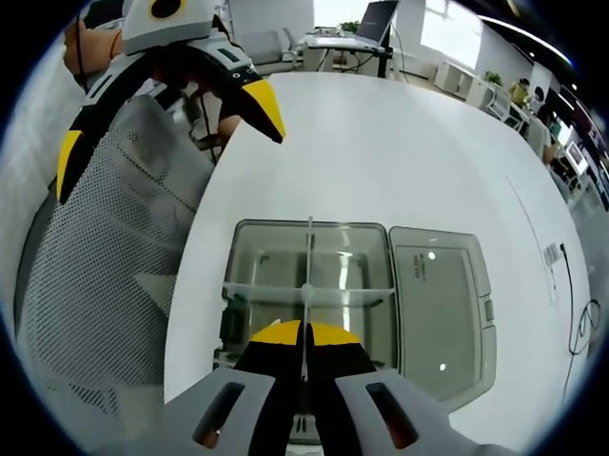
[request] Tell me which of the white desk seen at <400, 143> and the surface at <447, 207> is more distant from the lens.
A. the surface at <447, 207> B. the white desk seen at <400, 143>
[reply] B
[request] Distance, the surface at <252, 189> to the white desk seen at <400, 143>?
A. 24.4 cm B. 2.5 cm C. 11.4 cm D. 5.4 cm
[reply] A
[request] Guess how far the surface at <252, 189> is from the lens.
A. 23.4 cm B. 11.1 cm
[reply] A
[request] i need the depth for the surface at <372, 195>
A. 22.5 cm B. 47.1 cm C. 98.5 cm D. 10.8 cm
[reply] A
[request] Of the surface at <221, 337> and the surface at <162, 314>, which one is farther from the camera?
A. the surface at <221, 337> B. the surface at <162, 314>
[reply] B
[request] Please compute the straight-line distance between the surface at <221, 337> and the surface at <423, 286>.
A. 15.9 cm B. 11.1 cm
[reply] A
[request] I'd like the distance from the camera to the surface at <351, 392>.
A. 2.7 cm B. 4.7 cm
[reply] B
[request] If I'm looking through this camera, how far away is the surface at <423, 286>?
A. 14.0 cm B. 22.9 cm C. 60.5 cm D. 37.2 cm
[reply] A
